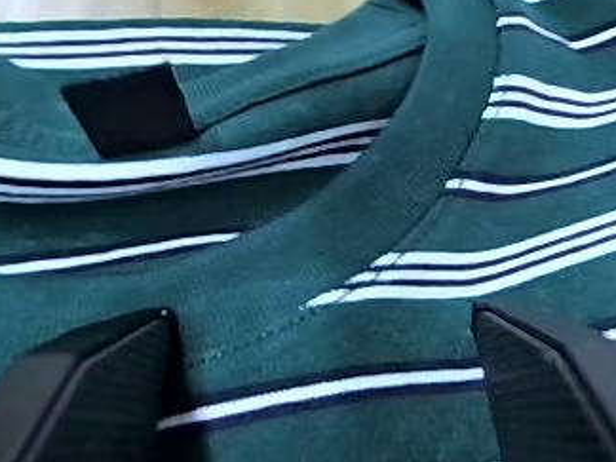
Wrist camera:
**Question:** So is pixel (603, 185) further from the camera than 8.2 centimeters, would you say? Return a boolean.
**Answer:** true

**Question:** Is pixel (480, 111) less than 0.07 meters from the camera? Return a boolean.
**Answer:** false

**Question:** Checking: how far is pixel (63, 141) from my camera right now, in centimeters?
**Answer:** I'd estimate 12.0 centimeters.

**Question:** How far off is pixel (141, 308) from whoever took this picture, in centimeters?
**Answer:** 10.2 centimeters, roughly.

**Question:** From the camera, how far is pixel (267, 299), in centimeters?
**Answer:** That's 10.4 centimeters.

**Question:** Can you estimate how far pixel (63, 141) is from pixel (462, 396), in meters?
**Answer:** About 0.092 meters apart.

